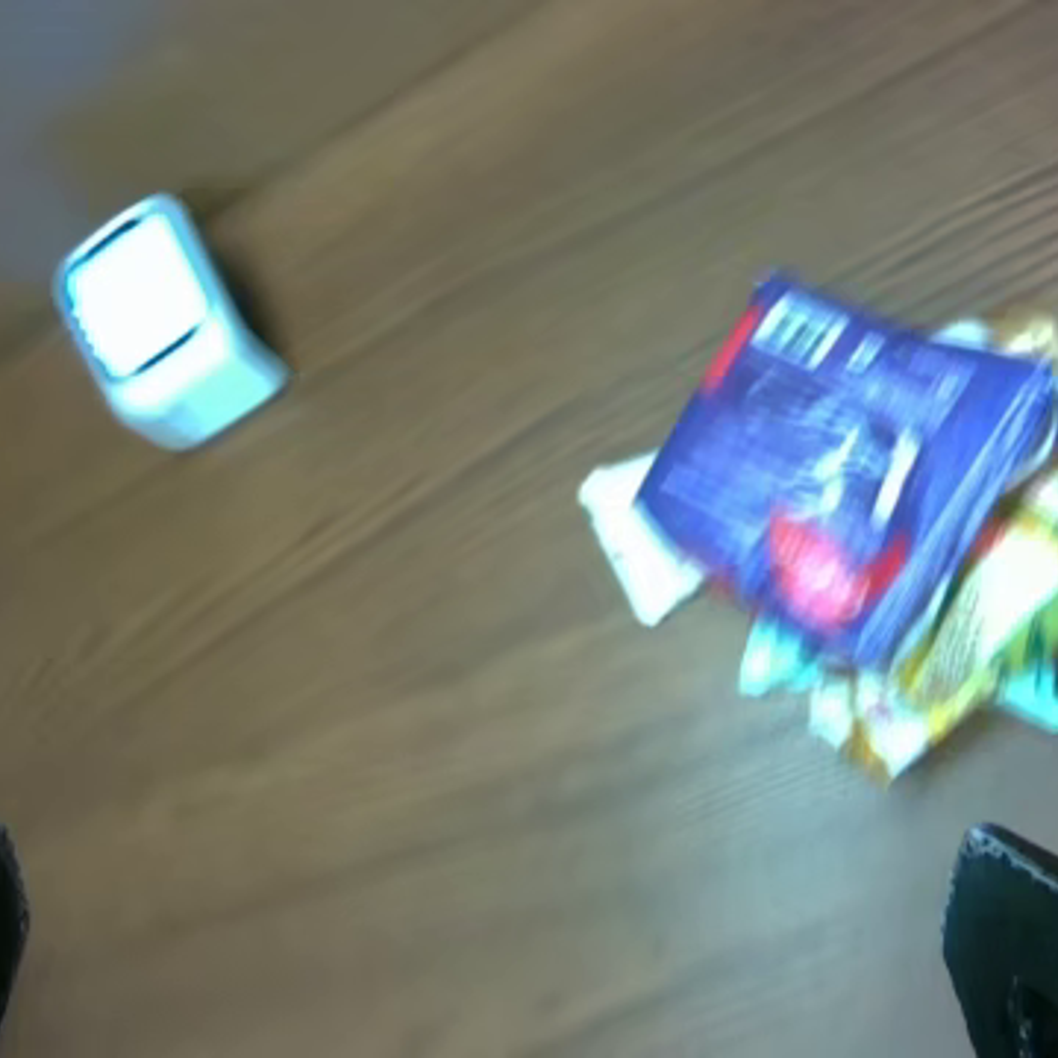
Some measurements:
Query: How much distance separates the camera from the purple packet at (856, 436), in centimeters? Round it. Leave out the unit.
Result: 35
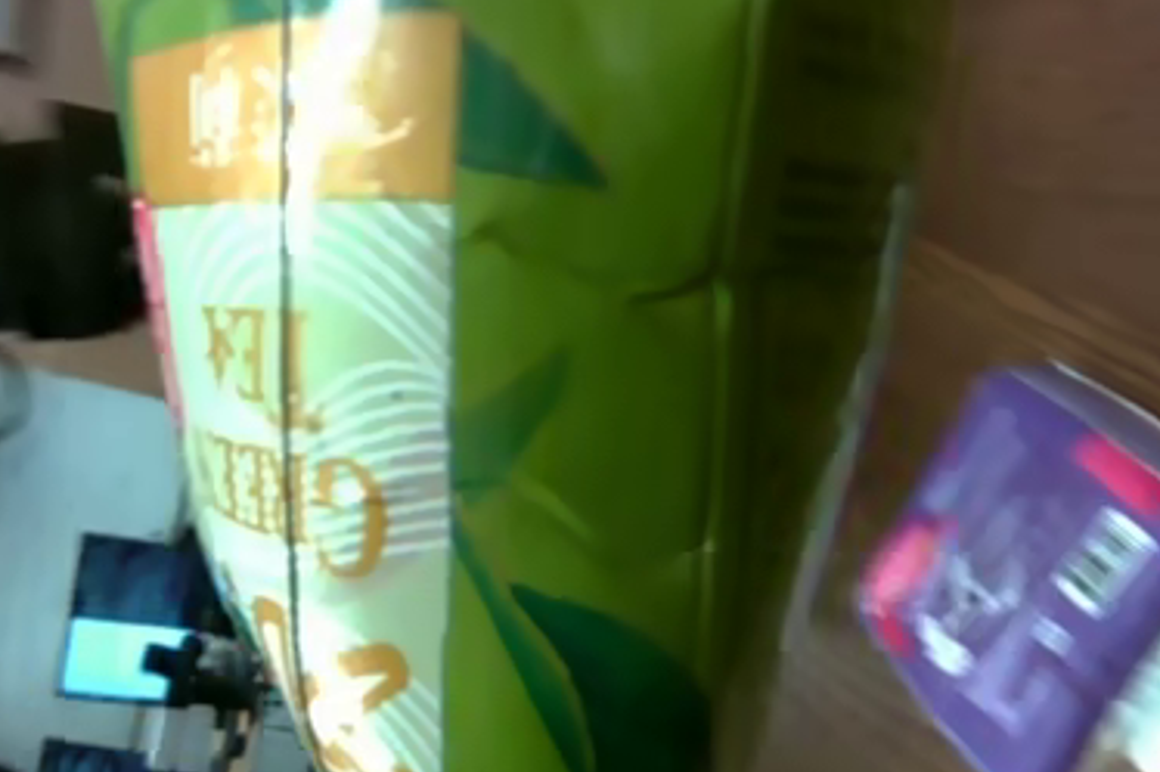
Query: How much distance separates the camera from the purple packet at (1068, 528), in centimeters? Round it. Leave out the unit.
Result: 34
